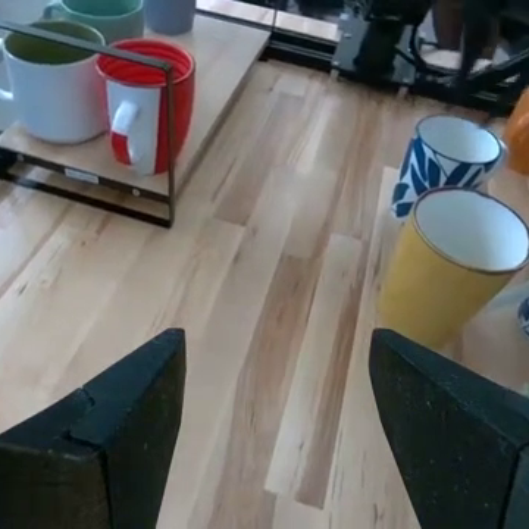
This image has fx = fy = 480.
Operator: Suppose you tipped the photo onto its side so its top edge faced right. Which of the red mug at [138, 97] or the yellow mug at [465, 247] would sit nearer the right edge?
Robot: the red mug
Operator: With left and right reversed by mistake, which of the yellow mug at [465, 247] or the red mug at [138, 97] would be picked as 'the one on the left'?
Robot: the yellow mug
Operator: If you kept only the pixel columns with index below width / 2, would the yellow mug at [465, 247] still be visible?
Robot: no
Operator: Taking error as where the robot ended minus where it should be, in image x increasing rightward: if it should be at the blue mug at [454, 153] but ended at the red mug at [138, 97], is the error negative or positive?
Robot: negative
